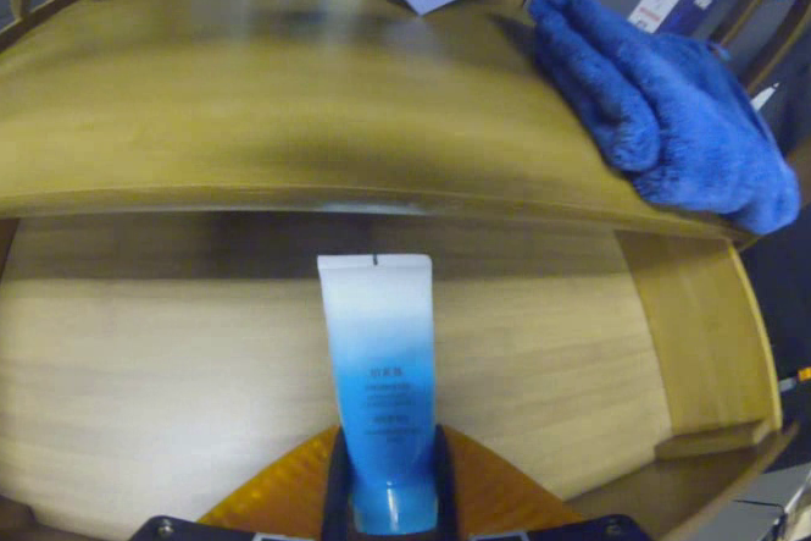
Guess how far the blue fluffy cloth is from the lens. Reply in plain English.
The estimated depth of the blue fluffy cloth from the camera is 13.1 centimetres.
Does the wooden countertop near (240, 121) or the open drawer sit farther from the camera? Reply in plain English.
Seen from the camera, of the wooden countertop and the open drawer the further one is the open drawer.
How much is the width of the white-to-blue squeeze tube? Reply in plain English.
To fit around the white-to-blue squeeze tube, the fingers should spread 3.3 centimetres.
